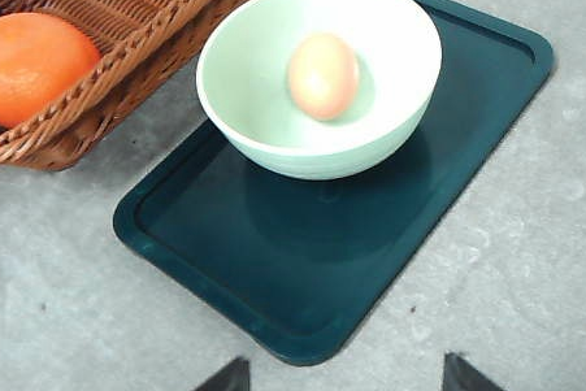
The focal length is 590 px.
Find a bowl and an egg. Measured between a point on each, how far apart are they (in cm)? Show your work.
Bowl: pixel (391, 34), depth ≈ 35.3 cm
Egg: pixel (322, 73), depth ≈ 34.7 cm
Gap in the image plane ≈ 4.8 cm
Depth gap = 35.3 - 34.7 = 0.6 cm
Straight-line distance = √(gap in the image plane² + depth gap²) = √(4.8² + 0.6²) = 4.8 cm
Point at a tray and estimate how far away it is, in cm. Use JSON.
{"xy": [294, 257], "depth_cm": 32.6}
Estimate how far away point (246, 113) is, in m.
0.349
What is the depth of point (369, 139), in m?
0.290
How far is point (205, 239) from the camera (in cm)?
33.7
